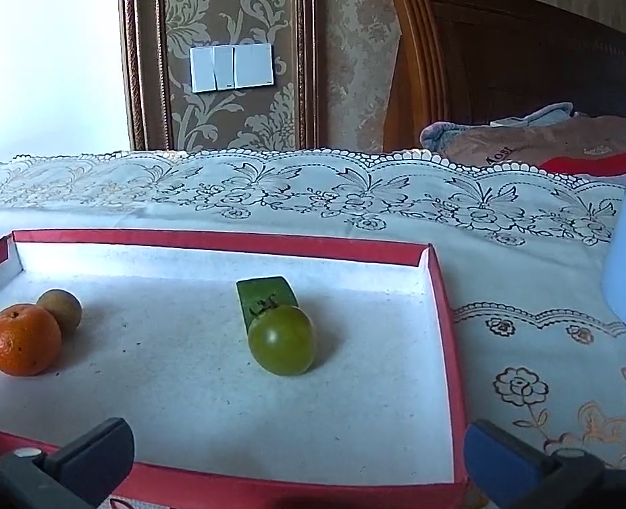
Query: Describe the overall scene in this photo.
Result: A shallow white tray with red edges sits on a pale cloth decorated with floral embroidery, holding a few round fruit-like items and a green block. Behind it are a patterned wall with white switches, a dark wooden headboard or similar furniture, and some folded fabric. Two dark gripper fingers show at the bottom of the view.
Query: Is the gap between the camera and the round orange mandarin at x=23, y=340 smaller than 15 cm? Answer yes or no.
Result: no
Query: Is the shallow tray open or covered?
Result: The tray is open at the top, with no lid over it.
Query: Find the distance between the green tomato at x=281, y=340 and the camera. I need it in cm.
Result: 22.8 cm
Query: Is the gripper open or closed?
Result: Open, fingers wide apart
